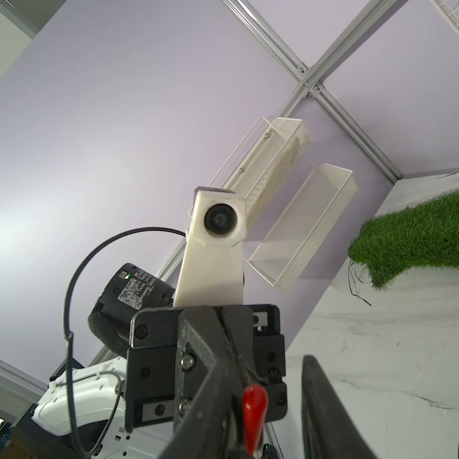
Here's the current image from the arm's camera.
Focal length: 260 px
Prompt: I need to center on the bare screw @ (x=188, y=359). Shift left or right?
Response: Left

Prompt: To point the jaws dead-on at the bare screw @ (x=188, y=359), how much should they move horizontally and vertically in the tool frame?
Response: Left: 41 mm, down: 36 mm

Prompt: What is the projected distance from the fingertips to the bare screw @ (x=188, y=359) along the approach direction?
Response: ~32 mm

